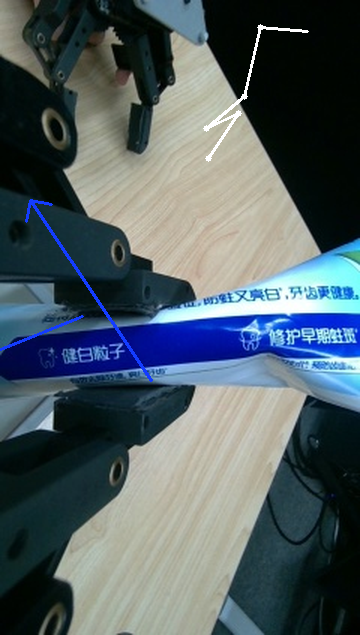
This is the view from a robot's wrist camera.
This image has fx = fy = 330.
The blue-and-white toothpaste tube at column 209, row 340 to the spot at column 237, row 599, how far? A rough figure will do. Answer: The vector from the blue-and-white toothpaste tube at column 209, row 340 to the spot at column 237, row 599 has a length of 58 inches.
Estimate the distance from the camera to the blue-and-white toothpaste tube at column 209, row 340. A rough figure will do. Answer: The blue-and-white toothpaste tube at column 209, row 340 has a depth from the camera of 3 inches.
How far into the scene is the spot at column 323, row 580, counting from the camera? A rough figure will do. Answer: Relative to the camera, the spot at column 323, row 580 sits at a depth of 51 inches.
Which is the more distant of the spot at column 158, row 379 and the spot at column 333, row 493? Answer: Seen from the camera, of the spot at column 158, row 379 and the spot at column 333, row 493 the further one is the spot at column 333, row 493.
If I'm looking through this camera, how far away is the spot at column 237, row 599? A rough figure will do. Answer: From where the picture was taken, the spot at column 237, row 599 is about 45 inches away.
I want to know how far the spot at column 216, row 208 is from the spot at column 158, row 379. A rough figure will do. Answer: In the real scene, the spot at column 216, row 208 and the spot at column 158, row 379 are separated by 13 inches, point to point.
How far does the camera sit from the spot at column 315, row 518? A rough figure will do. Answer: Along the camera's viewing axis, the spot at column 315, row 518 is 59 inches out.
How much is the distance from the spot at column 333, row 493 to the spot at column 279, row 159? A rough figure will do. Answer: Straight-line distance, the spot at column 333, row 493 to the spot at column 279, row 159: 60 inches.
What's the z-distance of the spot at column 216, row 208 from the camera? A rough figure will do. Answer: The range from the camera to the spot at column 216, row 208 is 15 inches.
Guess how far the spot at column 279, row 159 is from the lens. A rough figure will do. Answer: From the viewpoint of this photo, the spot at column 279, row 159 is 24 inches away.
